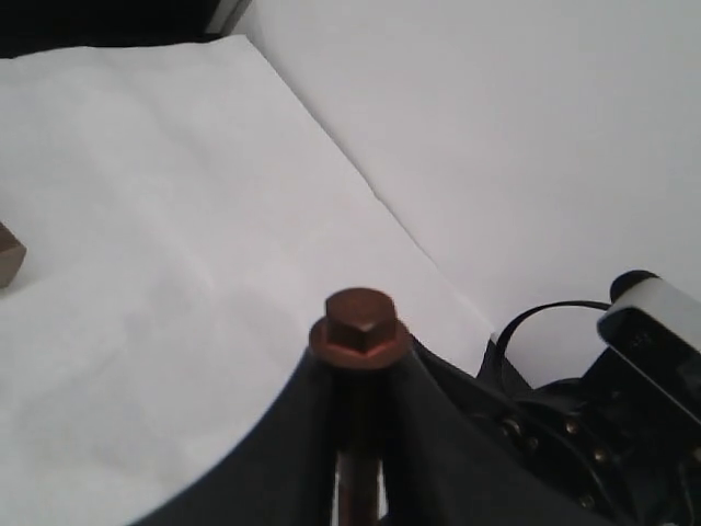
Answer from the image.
[request] Can you tell me whether point (54,305) or the copper-coloured bolt near (360,330) is closer to the camera?
[reply] copper-coloured bolt near (360,330)
[request] Where along the depth axis is point (103,77), counting from the camera, in centimetres? Round it. Just the number.
[reply] 58
[request] Point (550,33) vs point (91,275): is the first one farther from the camera? Write 1 for yes and 0 for no.
[reply] 1
